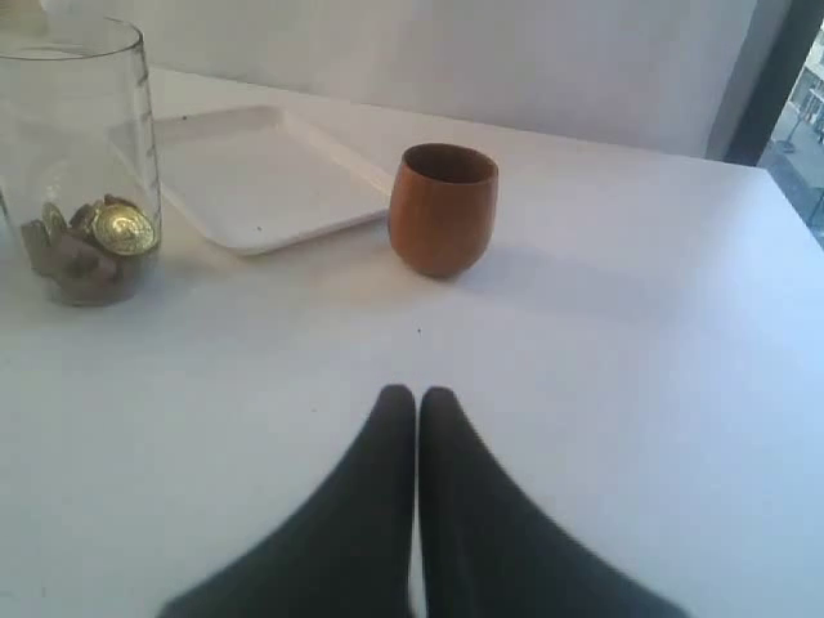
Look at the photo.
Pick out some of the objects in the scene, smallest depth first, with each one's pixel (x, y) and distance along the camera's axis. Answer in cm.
1. clear glass jar: [80, 186], 33.3 cm
2. gold coin: [54, 223], 33.9 cm
3. gold coin: [81, 222], 34.2 cm
4. gold coin: [34, 234], 34.3 cm
5. gold coin: [121, 229], 35.8 cm
6. brown wooden cup: [443, 202], 40.0 cm
7. white tray: [252, 180], 53.3 cm

